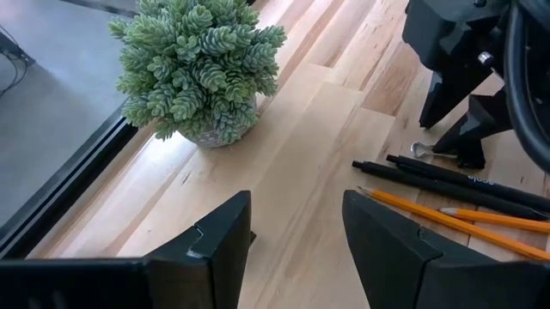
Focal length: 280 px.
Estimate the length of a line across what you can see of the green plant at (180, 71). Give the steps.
True size ≈ 13.6 cm
Edge pixels: (125, 71), (277, 71)
Size in the image = 277 - 125 = 152 px
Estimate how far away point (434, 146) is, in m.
0.252
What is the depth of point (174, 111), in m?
0.207
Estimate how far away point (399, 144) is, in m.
0.262
